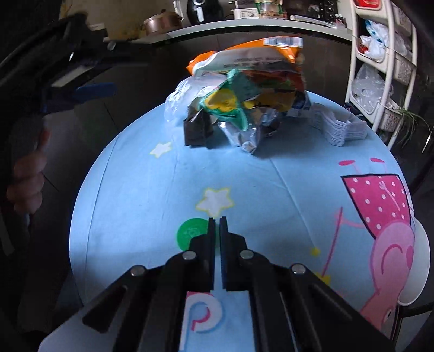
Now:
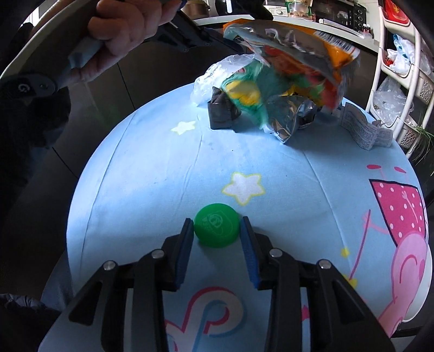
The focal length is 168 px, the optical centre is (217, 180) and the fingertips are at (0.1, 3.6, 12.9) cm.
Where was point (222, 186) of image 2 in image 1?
[196, 202]
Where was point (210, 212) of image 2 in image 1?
[190, 226]
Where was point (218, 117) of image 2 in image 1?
[192, 135]
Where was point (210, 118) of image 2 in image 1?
[185, 137]
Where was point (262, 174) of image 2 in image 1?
[231, 187]
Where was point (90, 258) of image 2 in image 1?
[92, 276]
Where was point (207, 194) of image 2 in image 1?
[184, 211]
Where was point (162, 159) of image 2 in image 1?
[144, 183]
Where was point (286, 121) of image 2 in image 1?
[250, 133]
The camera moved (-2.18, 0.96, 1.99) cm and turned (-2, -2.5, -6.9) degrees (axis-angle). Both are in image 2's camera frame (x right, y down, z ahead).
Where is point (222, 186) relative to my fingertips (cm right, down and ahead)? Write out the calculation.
In image 1: (196, 202)
Lens distortion: small
Corrected for the turn = (196, 202) rotated by (2, 2.5, 6.9) degrees = (201, 194)
Shift in x = 201 - 222 = -21 px
Pixels from centre = 201 - 217 = -16 px
Depth = (focal length * move right - pixels from centre * move ahead) / shift = (168 * (-2.18) - (-16) * 1.99) / (-21) = (-366.24 - (-31.84)) / (-21) = -334.4 / (-21) = 15.9 cm
Right of the camera = (x - centre x) * depth / focal length = (222 - 217) * 15.9 / 168 = 0.5 cm
Down from the camera = (y - centre y) * depth / focal length = (186 - 180) * 15.9 / 168 = 0.6 cm
Offset = (right, down, depth) - fingertips = (0.5, 0.6, 15.9) - (0.1, 3.6, 12.9) = (0.4, -3.0, 3.0) cm
Is that point where the fingertips would close? no
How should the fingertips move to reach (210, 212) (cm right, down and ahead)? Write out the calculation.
In image 1: (190, 226)
Lens distortion: too large to triangulate
Depth by eye ≈ 12.7 cm
Right of the camera = (x - centre x) * depth / focal length = (210 - 217) * 12.7 / 168 = -0.5 cm
Down from the camera = (y - centre y) * depth / focal length = (212 - 180) * 12.7 / 168 = 2.4 cm
Offset = (right, down, depth) - fingertips = (-0.5, 2.4, 12.7) - (0.1, 3.6, 12.9) = (-0.6, -1.2, -0.2) cm
Is that point where the fingertips would close? maybe
